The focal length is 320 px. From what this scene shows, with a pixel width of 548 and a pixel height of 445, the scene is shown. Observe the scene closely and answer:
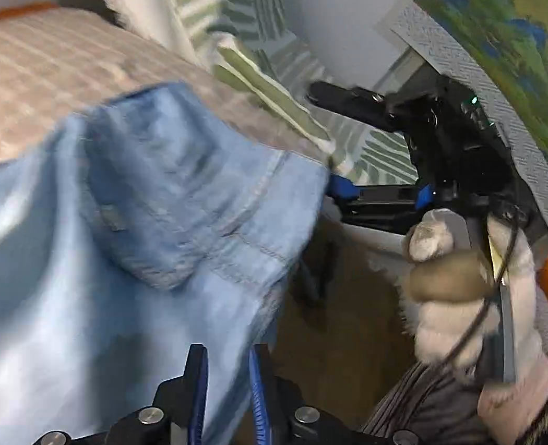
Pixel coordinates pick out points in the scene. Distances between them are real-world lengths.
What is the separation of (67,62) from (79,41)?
61mm

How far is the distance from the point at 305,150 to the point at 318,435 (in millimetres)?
422

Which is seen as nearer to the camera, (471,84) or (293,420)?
(293,420)

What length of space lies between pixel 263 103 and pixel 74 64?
11.09 inches

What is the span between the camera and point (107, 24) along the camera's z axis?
0.361 meters

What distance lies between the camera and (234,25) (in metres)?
0.459

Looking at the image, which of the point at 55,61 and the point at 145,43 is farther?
the point at 145,43

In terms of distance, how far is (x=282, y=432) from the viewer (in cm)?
6.7

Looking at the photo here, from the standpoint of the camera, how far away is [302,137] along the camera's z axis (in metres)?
0.482

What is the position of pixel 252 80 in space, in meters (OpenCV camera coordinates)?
(-0.026, -0.220, 0.460)

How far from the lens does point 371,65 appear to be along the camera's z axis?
1008mm

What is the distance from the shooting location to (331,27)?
2.996ft

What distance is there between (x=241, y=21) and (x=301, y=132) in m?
0.232

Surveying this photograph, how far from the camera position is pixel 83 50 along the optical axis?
1.027 ft

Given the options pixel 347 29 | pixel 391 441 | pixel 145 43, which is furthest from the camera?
pixel 347 29

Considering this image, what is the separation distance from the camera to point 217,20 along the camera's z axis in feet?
1.440

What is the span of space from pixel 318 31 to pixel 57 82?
35.72 inches

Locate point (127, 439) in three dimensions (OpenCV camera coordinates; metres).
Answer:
(-0.033, 0.049, 0.055)

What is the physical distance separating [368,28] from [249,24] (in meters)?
0.619

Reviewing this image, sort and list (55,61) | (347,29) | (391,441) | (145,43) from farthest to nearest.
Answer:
(347,29) > (145,43) > (55,61) > (391,441)

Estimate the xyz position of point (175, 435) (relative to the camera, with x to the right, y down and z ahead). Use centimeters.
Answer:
(-2.3, 5.1, 6.2)

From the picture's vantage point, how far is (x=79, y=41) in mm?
315
